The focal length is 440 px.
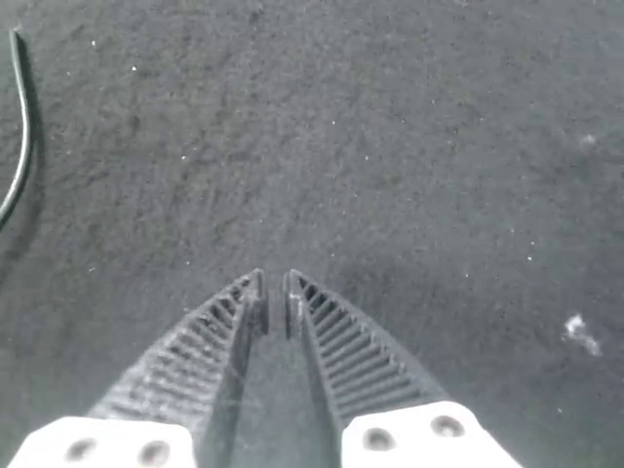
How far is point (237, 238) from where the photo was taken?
0.536 feet

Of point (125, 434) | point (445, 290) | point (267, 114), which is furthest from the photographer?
point (267, 114)

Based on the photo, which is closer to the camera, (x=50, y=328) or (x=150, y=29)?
(x=50, y=328)

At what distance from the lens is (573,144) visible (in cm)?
16.2

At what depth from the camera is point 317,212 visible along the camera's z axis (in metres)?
0.16

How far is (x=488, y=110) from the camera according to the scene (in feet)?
0.55

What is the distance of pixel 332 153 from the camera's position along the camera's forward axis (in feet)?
0.55

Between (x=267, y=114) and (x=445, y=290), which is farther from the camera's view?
(x=267, y=114)

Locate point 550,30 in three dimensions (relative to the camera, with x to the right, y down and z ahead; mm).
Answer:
(95, -77, 173)

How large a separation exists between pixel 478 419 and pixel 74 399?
0.449 feet

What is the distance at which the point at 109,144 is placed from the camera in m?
0.18

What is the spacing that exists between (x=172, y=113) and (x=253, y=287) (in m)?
0.09

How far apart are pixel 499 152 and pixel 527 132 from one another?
0.01 metres

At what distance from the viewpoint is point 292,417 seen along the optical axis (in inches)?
5.83

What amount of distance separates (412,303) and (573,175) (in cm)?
7.4

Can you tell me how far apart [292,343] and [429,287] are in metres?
0.05

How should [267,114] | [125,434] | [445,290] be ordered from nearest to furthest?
[125,434]
[445,290]
[267,114]

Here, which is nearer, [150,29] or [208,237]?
[208,237]

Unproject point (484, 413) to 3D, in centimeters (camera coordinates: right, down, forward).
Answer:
(5.7, 6.0, 14.3)

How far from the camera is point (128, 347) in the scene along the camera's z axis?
15.8 centimetres

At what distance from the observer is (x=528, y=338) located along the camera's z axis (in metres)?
0.15

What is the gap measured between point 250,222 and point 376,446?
0.336 ft

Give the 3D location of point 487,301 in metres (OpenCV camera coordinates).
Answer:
(0.062, 0.025, 0.151)
